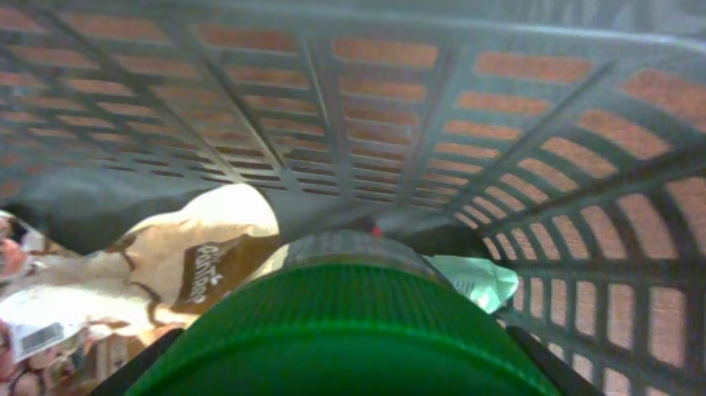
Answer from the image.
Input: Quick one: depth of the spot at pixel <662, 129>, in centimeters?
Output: Maybe 12.5 centimeters.
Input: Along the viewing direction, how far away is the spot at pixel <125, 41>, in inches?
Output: The camera is 4.8 inches from the spot at pixel <125, 41>.
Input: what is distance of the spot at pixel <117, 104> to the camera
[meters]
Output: Close to 0.173 meters.
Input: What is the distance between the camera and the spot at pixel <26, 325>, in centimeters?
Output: Around 27.6 centimeters.
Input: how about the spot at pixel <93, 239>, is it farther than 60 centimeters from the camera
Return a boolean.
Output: false
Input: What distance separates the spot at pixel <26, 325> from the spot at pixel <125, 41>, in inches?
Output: Close to 9.9 inches.
